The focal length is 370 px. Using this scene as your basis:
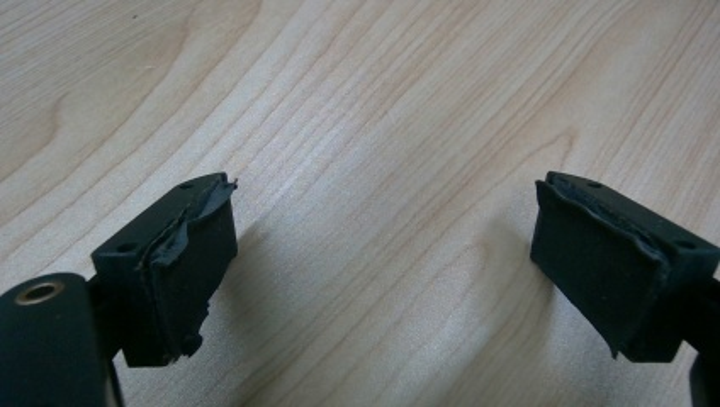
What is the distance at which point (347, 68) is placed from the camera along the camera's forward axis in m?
0.13

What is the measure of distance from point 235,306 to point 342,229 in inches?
1.34

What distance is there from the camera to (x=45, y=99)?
0.12m

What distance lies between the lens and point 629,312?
0.216 feet

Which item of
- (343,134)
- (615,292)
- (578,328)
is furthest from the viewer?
(343,134)

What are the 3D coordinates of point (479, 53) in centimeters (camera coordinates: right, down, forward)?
(4.2, -5.3, 13.0)

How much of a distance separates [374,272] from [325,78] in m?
0.07

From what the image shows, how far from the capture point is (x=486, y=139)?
0.377 ft

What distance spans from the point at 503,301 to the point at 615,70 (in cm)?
9.4

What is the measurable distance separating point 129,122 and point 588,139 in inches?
5.72

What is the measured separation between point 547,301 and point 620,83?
83 mm

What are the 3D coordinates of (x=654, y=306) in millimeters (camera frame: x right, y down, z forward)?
(49, 17, 61)

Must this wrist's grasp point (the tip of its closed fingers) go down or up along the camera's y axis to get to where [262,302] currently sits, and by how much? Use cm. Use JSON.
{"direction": "down", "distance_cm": 2.3}

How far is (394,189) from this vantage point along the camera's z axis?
10.8 centimetres

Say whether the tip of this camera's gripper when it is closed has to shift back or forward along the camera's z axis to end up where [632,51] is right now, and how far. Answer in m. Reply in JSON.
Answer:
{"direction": "forward", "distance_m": 0.019}

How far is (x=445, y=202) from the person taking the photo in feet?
0.35

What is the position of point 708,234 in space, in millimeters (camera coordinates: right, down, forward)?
(98, 9, 103)

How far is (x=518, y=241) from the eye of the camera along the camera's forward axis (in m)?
0.10

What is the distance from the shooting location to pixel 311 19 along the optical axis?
0.445ft

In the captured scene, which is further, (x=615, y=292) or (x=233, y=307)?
(x=233, y=307)

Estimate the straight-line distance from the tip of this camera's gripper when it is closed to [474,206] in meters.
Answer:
0.02

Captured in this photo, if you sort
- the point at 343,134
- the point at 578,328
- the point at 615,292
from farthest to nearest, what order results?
the point at 343,134 > the point at 578,328 > the point at 615,292

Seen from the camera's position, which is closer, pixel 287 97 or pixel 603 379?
pixel 603 379

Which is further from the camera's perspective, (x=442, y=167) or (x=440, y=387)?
(x=442, y=167)

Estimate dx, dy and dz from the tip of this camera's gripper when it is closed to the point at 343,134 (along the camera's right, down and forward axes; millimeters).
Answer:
(-15, -24, 4)

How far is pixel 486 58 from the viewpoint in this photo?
5.06 inches

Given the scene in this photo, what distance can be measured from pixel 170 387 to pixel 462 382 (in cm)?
6.9
